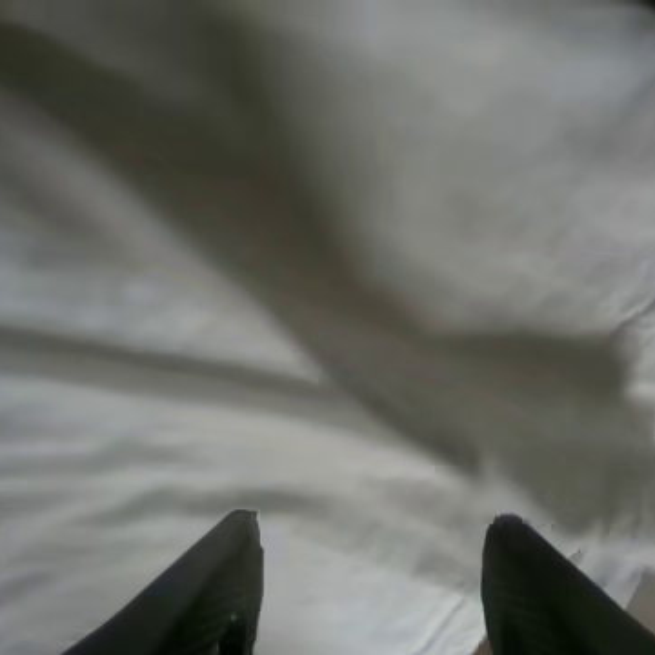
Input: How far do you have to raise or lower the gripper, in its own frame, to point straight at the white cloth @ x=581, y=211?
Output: up by 0.046 meters
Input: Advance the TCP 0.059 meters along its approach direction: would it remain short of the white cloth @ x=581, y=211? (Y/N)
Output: N
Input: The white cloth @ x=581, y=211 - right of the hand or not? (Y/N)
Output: Y
